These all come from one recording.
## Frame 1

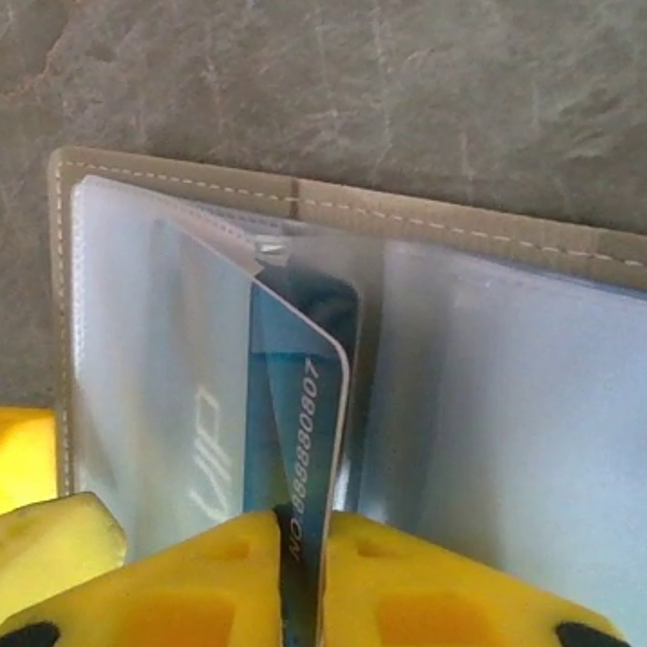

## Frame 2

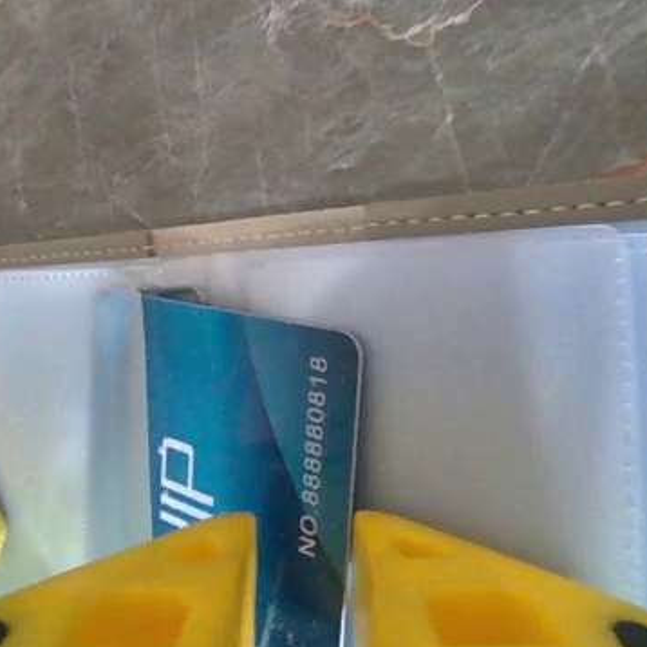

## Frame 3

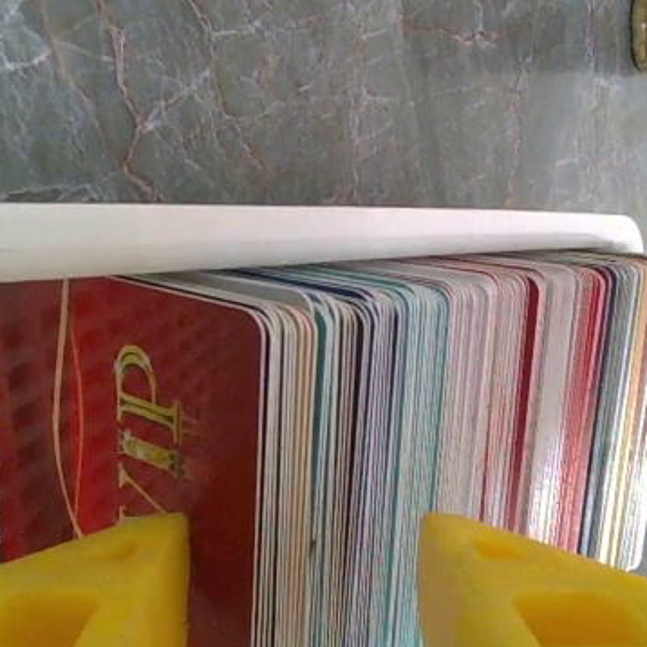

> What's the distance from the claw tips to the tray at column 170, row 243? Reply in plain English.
The tray at column 170, row 243 is located 4.4 centimeters from the end effector's fingertips.
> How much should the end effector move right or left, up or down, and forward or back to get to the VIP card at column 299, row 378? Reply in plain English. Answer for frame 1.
Getting the fingertips onto the VIP card at column 299, row 378 requires moving 0.1 centimeters to the left, 2.3 centimeters up and 0.5 centimeters forward.
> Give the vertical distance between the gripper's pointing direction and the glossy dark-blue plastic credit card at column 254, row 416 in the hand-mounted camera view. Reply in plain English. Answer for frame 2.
Aligning the fingers with the glossy dark-blue plastic credit card at column 254, row 416, as seen in the wrist camera, takes a vertical move of 1.2 centimeters up.
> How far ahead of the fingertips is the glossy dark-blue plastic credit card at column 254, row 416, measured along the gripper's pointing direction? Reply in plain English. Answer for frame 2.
Moving straight along its axis, the tool tip reaches the level of the glossy dark-blue plastic credit card at column 254, row 416 after 1.3 centimeters.
